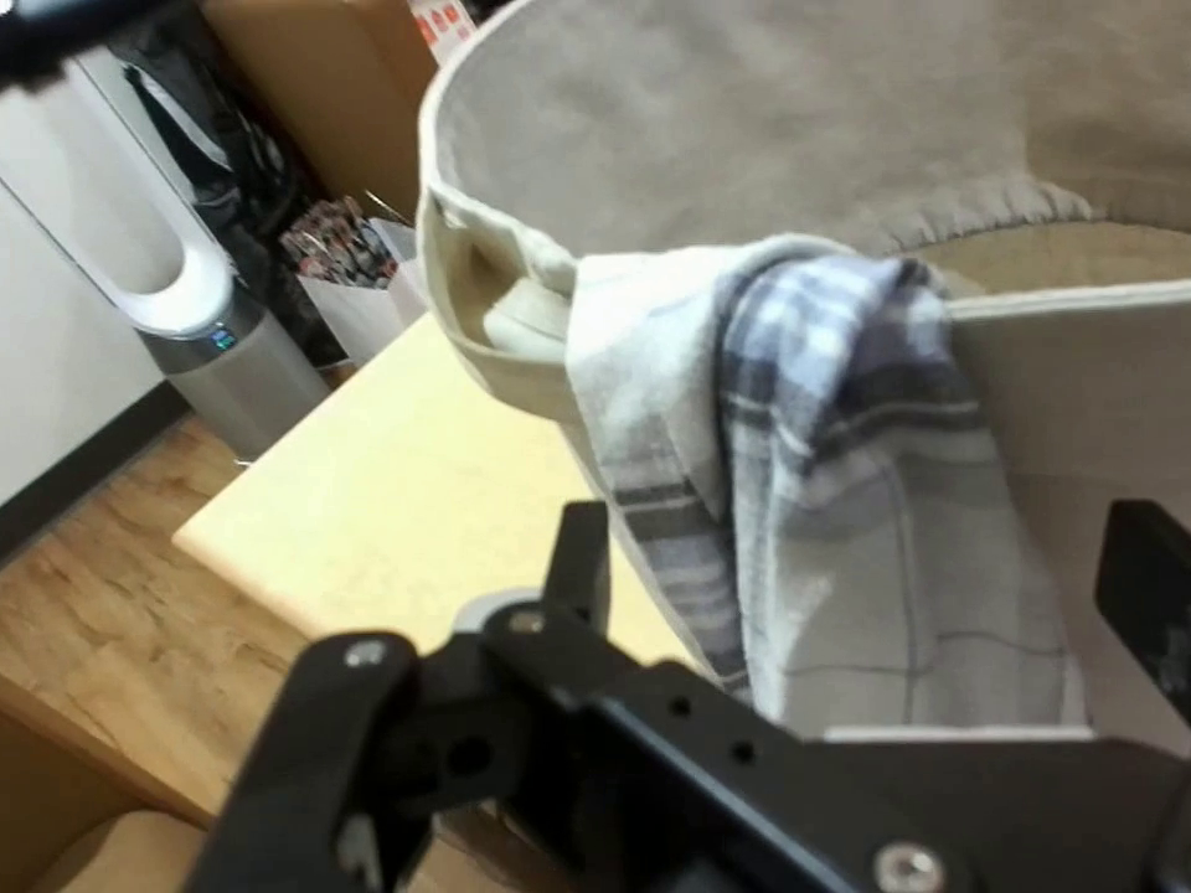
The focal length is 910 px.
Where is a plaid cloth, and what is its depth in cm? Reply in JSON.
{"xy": [792, 442], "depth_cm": 17.6}
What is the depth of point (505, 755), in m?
0.115
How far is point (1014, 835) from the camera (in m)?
0.084
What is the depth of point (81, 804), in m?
0.657
